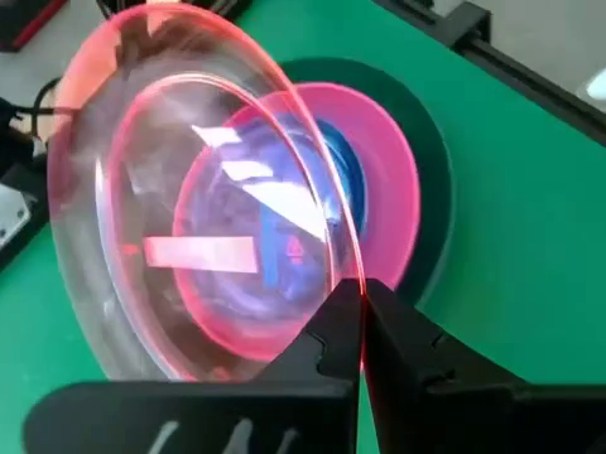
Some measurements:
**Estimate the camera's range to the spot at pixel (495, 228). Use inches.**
10.1 inches

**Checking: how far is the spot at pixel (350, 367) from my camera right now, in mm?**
61 millimeters

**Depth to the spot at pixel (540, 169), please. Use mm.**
253 millimeters

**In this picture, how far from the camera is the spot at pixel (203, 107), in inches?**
5.0 inches

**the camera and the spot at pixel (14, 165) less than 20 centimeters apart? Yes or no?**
no

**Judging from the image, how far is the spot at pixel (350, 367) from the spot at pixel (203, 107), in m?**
0.094 meters

